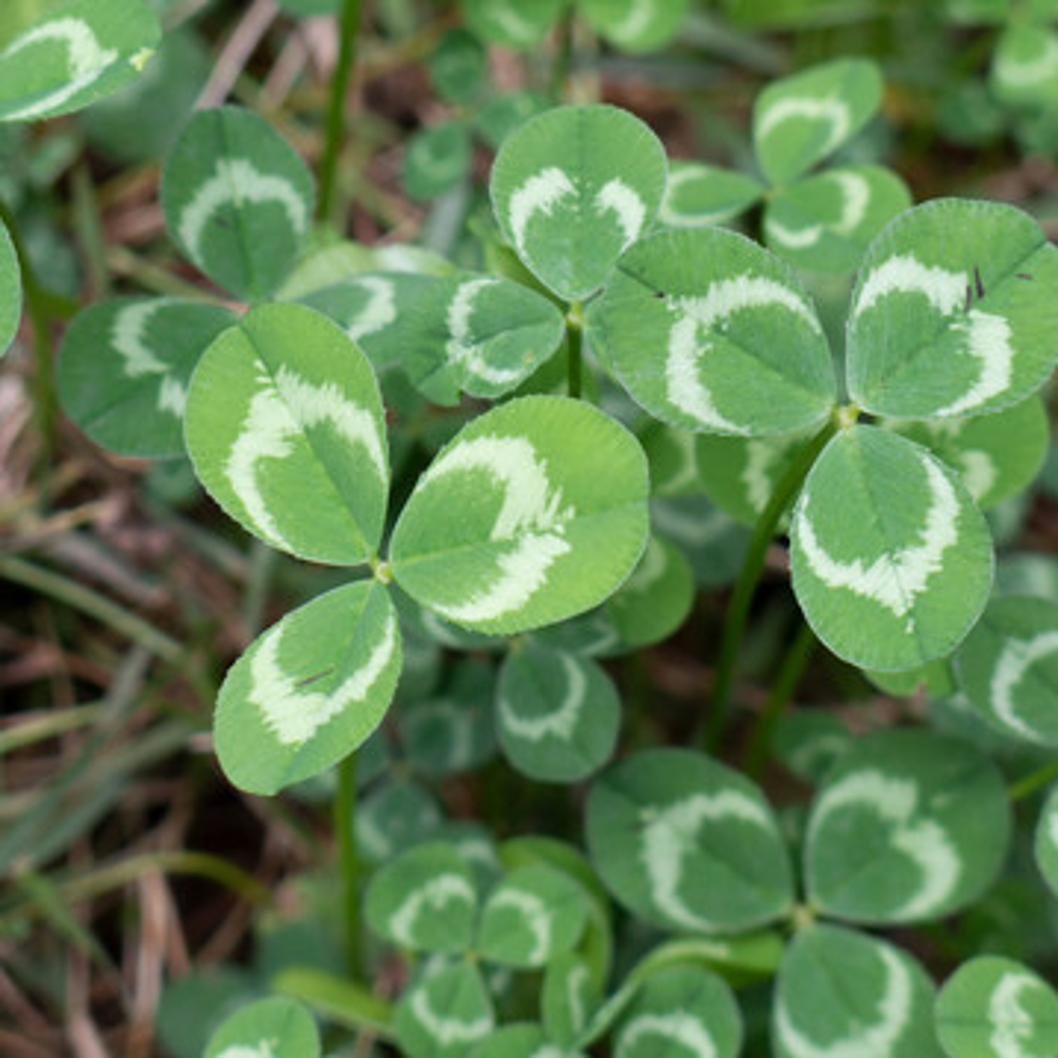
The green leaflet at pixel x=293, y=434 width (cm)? Approx. 1.5 centimeters
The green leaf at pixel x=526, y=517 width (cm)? Approx. 1.6 centimeters
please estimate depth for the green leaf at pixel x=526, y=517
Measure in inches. Approx. 6.3 inches
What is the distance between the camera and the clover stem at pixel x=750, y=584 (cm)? Approx. 18.5 centimeters
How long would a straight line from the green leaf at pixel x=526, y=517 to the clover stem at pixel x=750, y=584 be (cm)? Approx. 3.1 centimeters
